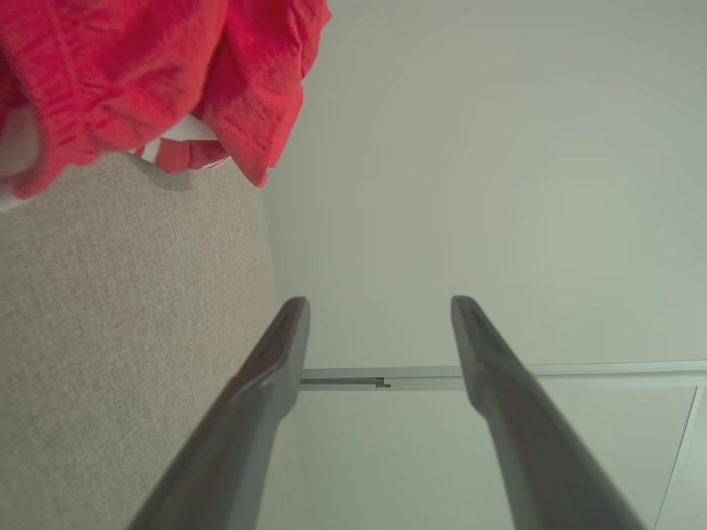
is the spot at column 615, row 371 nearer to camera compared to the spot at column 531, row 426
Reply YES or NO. NO
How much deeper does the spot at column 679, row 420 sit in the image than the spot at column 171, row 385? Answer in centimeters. 55.4 centimetres
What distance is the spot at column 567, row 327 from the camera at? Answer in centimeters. 73.4 centimetres
